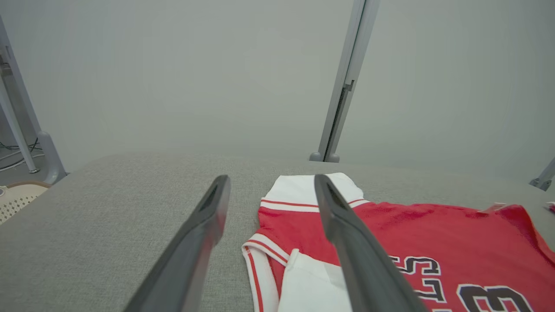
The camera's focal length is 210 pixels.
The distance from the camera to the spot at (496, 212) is 13.5 inches.
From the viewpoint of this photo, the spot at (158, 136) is 29.8 inches away.
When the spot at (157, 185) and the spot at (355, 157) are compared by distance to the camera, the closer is the spot at (157, 185).
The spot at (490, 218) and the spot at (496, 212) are 1.0 inches apart.
